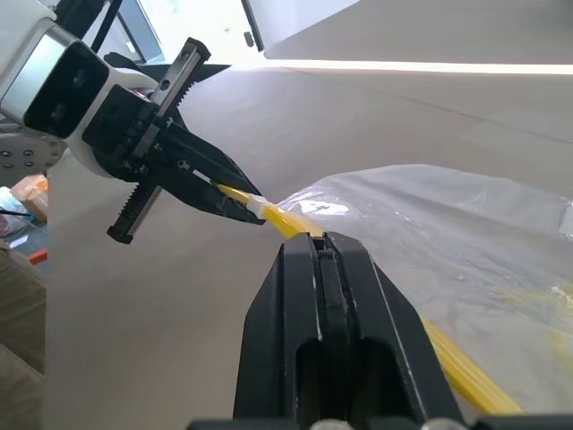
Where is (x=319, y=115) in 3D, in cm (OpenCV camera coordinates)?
(4.2, -11.6, 41.1)

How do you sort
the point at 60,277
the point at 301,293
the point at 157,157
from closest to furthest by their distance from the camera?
the point at 301,293 < the point at 157,157 < the point at 60,277

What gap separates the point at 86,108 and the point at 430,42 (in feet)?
1.481

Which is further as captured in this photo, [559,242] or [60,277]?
[60,277]

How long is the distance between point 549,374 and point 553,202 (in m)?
0.112

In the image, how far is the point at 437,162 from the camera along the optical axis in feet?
0.916

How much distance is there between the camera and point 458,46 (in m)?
0.429

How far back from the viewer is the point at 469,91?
0.346 meters

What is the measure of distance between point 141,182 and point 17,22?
9.3 centimetres

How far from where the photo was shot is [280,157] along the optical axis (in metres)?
0.363

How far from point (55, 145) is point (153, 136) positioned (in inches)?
4.29

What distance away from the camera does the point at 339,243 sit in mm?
83

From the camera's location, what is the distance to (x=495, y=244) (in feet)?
0.686

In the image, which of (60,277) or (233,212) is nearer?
(233,212)

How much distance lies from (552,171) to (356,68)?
308mm

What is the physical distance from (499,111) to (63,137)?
33.4 centimetres

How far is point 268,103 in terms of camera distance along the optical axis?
486 mm

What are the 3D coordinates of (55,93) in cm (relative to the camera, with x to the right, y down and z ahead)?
(-10.1, -5.4, 15.3)

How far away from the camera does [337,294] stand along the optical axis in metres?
0.068

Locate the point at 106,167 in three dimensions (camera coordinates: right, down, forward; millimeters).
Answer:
(-99, -26, 195)

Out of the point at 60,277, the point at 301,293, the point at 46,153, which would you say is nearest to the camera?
the point at 301,293

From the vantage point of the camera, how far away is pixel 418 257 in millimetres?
217

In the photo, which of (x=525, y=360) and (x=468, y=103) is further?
(x=468, y=103)
